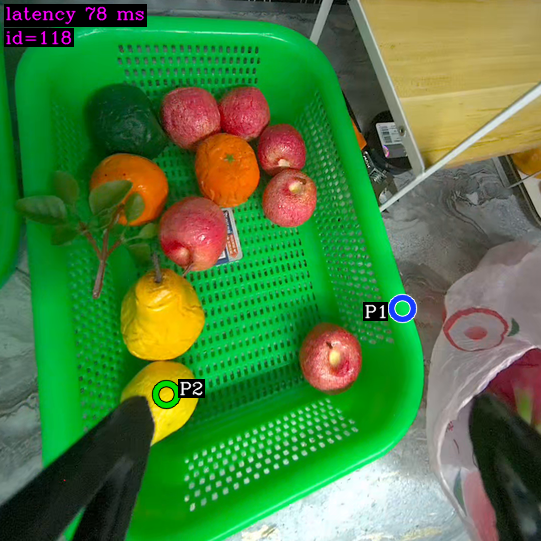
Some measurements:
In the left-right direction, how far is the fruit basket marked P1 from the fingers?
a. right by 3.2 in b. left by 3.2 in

a

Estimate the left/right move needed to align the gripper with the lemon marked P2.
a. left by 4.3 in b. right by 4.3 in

a

